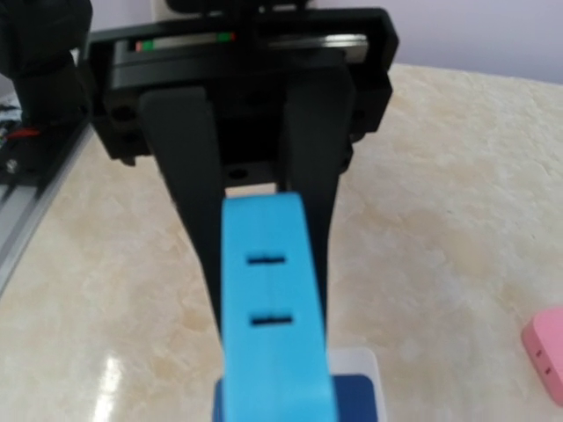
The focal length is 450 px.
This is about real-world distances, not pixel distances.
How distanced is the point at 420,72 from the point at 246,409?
1.790ft

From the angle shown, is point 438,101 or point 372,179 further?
point 438,101

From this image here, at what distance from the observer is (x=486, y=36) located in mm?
554

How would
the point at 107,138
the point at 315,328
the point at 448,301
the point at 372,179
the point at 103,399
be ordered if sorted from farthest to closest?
the point at 372,179 → the point at 448,301 → the point at 103,399 → the point at 107,138 → the point at 315,328

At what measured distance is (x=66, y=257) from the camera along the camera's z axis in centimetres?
30.8

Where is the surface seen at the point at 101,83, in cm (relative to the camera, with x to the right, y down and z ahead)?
(-5.4, -3.9, 13.0)

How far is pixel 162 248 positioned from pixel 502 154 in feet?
1.090

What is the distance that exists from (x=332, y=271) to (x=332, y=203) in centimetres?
19.5

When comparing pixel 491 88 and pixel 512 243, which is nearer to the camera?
pixel 512 243

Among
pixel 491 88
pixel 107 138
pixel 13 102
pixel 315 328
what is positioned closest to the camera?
pixel 315 328

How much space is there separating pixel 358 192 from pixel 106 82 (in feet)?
0.879

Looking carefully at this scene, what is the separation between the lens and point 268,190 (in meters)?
0.367

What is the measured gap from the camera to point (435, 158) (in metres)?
0.405

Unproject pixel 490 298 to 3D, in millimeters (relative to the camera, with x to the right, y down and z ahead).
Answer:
(149, 61, 293)

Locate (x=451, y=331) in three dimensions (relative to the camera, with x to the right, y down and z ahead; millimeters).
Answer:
(113, 78, 274)

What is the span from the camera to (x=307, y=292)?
0.246ft

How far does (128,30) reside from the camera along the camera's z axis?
0.128 meters

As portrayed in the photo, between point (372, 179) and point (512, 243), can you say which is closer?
point (512, 243)

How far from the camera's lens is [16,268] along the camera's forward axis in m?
0.298

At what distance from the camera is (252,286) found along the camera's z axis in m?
0.076

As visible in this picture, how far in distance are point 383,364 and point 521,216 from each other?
192 millimetres

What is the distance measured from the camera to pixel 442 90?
0.501m

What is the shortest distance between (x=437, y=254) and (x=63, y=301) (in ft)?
0.873
